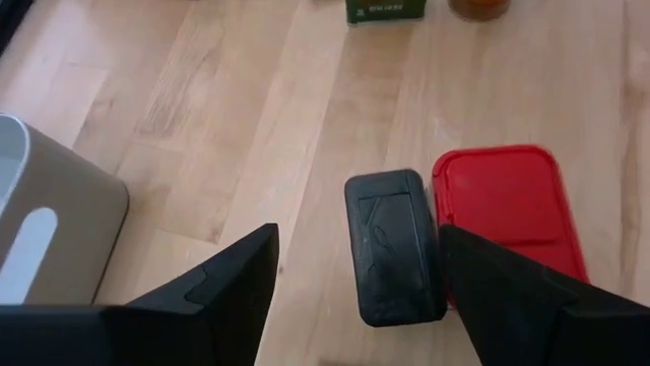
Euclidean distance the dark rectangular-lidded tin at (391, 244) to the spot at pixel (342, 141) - 4.6 inches.
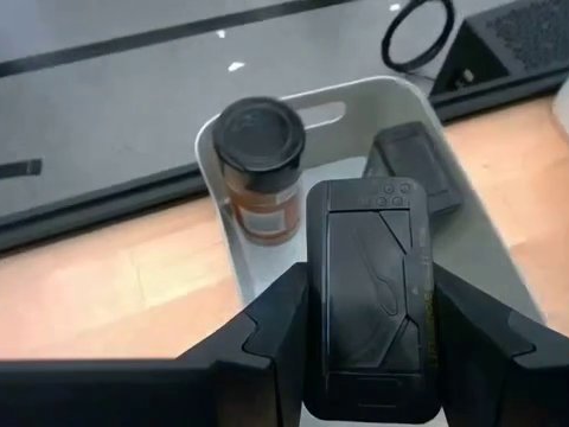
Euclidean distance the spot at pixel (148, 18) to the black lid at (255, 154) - 62.8 inches.
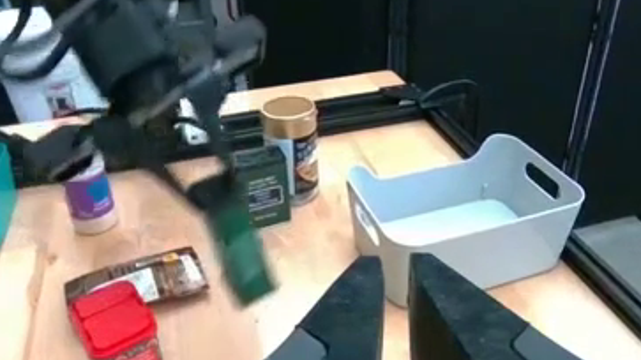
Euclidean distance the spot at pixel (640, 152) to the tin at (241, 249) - 68.9 inches.
